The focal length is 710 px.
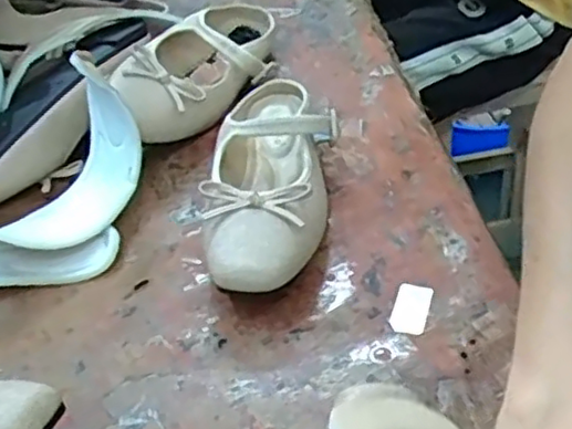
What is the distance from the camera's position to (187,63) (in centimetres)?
65.5

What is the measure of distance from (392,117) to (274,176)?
0.411ft

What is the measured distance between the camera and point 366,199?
20.83 inches

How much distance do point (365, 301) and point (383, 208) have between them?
9.2cm

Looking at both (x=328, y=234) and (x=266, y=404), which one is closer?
(x=266, y=404)

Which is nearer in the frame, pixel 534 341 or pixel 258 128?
pixel 534 341

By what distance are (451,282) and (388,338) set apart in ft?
0.209

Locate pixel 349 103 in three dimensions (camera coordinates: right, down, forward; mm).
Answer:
(57, -100, 643)

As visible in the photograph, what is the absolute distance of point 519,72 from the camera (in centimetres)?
97.0

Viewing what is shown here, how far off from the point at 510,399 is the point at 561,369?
0.021 m

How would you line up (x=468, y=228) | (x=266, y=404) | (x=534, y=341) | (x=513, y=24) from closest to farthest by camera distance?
1. (x=534, y=341)
2. (x=266, y=404)
3. (x=468, y=228)
4. (x=513, y=24)

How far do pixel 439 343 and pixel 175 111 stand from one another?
0.283 m

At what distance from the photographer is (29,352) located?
1.446 feet

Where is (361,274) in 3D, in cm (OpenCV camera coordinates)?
(5.0, 4.0, 47.4)

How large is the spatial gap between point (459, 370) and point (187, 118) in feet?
0.993

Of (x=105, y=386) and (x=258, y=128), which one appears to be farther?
(x=258, y=128)

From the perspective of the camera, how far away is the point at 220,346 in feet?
1.432

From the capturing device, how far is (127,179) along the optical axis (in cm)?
54.0

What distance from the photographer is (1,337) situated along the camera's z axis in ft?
1.487

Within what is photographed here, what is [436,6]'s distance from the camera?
0.934 meters

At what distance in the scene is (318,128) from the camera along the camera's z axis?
519mm

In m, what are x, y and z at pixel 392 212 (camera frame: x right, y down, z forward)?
(0.077, -0.001, 0.518)

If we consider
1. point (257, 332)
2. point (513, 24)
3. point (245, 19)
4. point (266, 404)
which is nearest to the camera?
point (266, 404)
